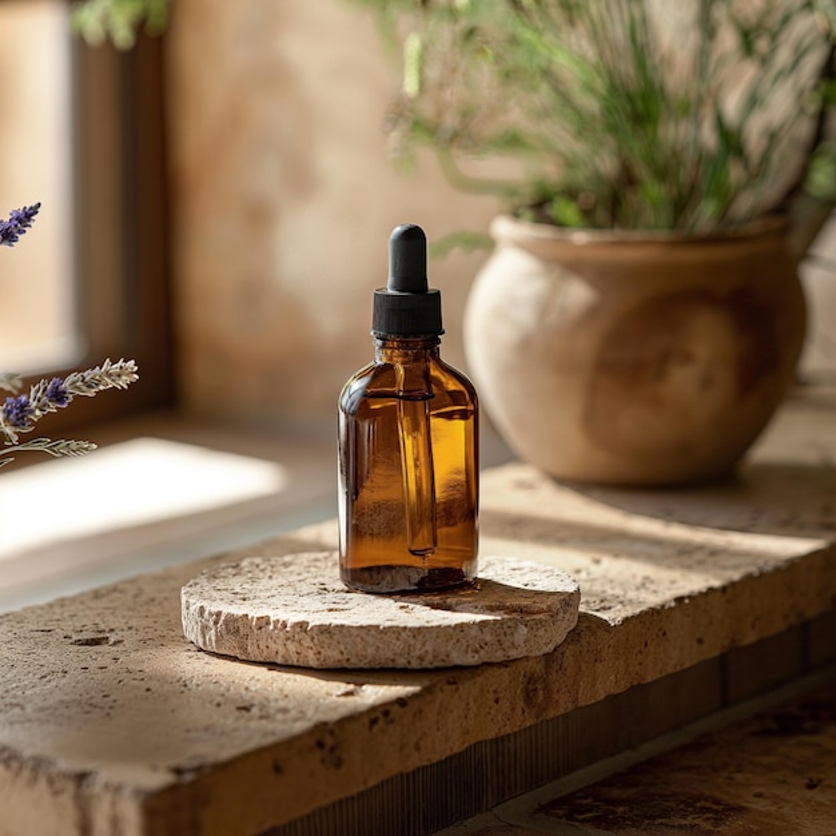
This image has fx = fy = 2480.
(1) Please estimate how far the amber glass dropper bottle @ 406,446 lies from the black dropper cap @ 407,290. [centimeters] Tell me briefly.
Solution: Around 5.2 centimeters, point to point.
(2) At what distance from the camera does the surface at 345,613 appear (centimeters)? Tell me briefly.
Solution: Roughly 79.6 centimeters from the viewpoint.
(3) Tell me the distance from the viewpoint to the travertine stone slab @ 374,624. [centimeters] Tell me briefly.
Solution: Somewhere near 78.4 centimeters.
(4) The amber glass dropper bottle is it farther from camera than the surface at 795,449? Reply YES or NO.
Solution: NO
